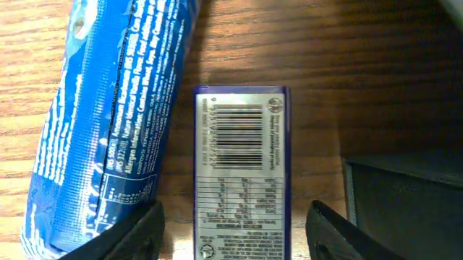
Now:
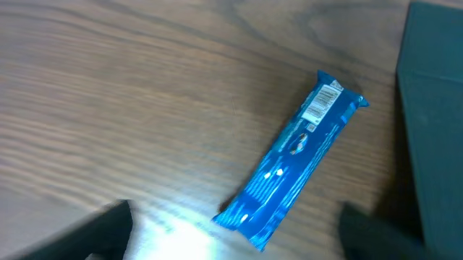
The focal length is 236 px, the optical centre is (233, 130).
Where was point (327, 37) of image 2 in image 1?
out of view
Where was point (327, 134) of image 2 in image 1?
out of view
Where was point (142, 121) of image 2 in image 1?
out of view
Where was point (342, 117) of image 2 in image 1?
out of view
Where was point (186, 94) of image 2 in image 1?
out of view
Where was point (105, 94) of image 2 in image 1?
out of view
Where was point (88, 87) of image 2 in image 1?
out of view
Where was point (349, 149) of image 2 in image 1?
[263, 18]
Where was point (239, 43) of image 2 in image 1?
out of view
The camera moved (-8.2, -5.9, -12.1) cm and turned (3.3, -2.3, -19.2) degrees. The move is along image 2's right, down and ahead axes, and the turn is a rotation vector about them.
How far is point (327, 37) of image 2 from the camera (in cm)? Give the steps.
In image 1: out of view, so can't triangulate
Depth ~ 25.1 cm
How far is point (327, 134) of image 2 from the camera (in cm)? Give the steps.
In image 1: out of view, so can't triangulate
Depth ~ 20.3 cm
